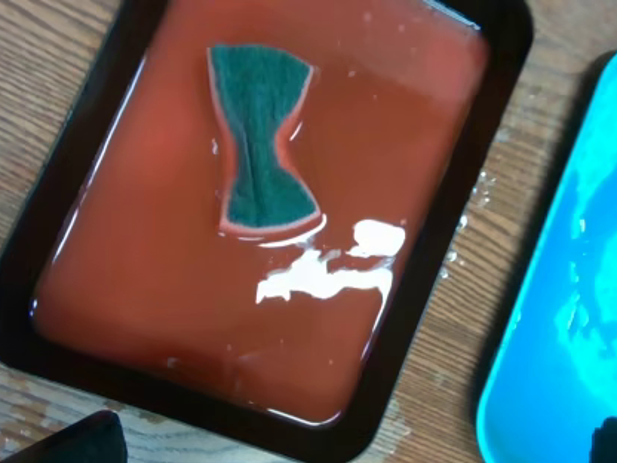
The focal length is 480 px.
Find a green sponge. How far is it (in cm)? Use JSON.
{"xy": [260, 141], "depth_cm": 23.5}
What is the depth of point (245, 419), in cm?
25.0
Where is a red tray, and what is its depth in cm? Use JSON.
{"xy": [393, 177], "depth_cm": 28.1}
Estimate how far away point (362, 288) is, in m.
0.278
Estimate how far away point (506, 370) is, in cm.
30.1
